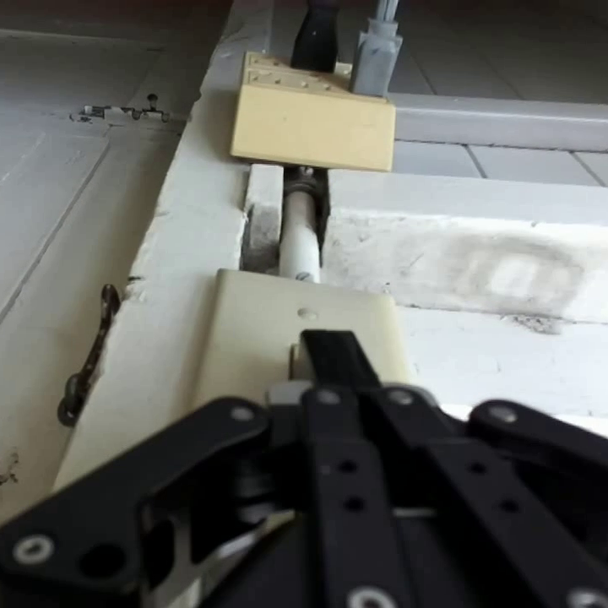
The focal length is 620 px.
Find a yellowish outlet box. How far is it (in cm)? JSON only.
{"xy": [314, 125], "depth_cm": 32.9}
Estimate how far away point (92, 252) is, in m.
0.375
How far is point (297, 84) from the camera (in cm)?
34.3
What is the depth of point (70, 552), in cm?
8.5
